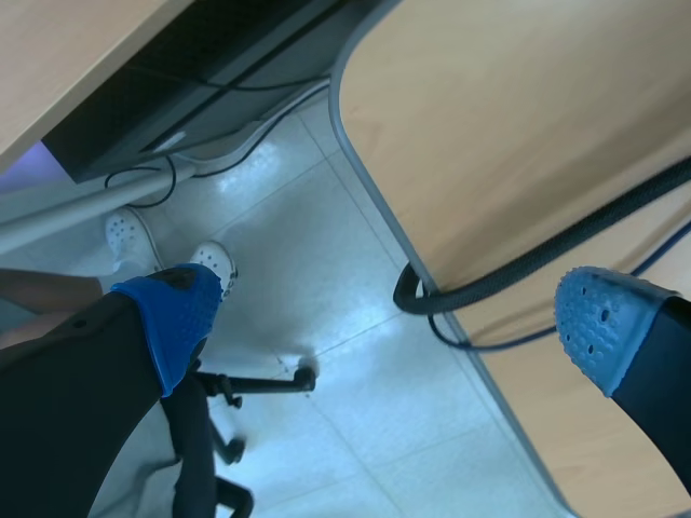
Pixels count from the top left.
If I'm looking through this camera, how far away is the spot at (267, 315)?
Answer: 44.7 in, roughly.
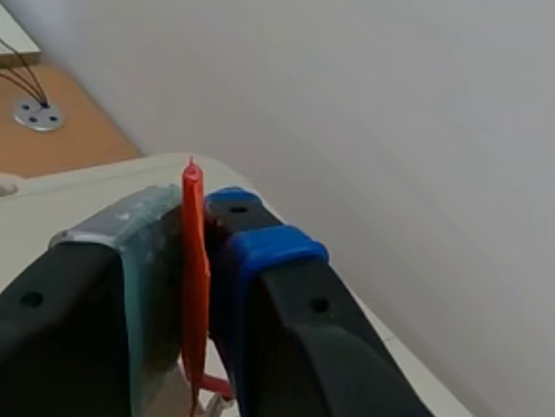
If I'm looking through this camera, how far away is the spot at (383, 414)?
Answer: 2.8 in, roughly.
